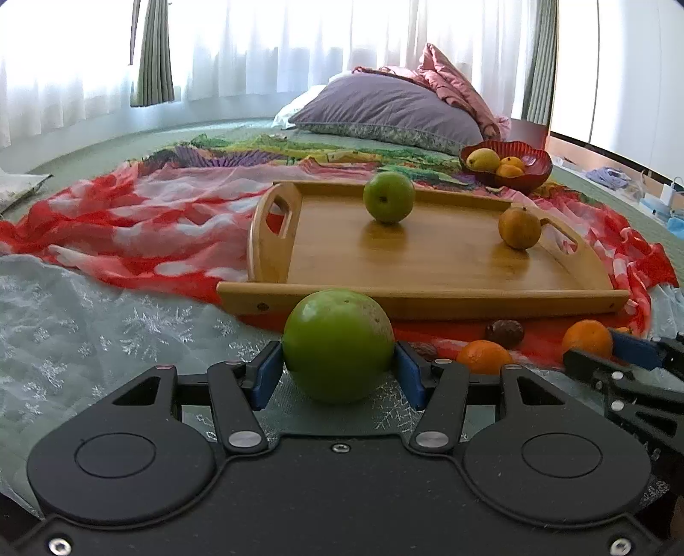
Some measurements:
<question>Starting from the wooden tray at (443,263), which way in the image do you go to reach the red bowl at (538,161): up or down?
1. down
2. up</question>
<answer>2</answer>
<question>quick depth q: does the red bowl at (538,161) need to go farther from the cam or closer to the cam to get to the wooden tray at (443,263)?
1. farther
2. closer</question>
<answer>2</answer>
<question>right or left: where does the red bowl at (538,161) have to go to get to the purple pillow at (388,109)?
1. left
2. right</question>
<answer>1</answer>
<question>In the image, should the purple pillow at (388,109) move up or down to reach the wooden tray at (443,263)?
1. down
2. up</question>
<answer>1</answer>
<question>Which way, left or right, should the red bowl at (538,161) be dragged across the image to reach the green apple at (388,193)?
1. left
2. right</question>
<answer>1</answer>
